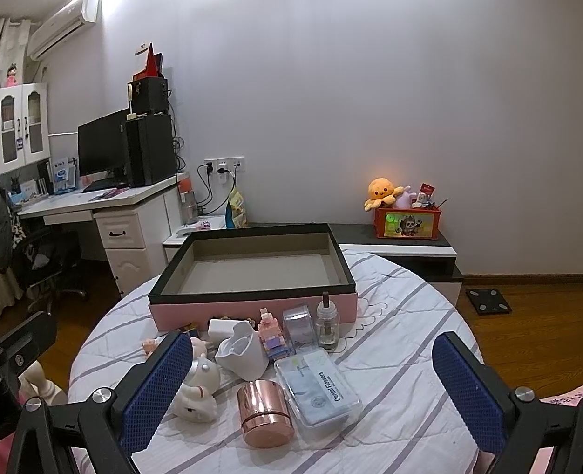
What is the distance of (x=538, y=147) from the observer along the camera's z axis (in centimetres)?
121.7

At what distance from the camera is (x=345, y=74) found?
4.295 ft

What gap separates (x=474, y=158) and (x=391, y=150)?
50.1 centimetres

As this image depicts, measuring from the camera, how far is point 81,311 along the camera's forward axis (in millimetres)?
1516

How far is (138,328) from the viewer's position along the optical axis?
0.366 meters

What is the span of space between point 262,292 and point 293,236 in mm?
231

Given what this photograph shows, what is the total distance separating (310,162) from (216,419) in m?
1.420

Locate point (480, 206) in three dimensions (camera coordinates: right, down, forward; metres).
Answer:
(1.119, -0.200, 1.437)

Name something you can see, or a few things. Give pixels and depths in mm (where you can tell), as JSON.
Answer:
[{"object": "clear floss case", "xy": [319, 388]}, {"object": "small glass bottle", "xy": [328, 323]}, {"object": "copper-coloured cylinder", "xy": [265, 414], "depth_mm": 207}]

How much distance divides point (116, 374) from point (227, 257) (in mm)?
327

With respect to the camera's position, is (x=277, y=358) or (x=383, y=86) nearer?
(x=277, y=358)

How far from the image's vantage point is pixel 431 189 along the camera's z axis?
56.04 inches

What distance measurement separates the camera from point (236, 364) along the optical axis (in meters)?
0.275

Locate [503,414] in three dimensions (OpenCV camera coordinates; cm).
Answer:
(5.5, 4.6, 4.9)

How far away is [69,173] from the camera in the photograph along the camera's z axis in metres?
1.738

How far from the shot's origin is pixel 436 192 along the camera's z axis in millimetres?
1465

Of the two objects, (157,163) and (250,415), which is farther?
(157,163)

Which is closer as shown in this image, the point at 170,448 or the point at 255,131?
the point at 170,448
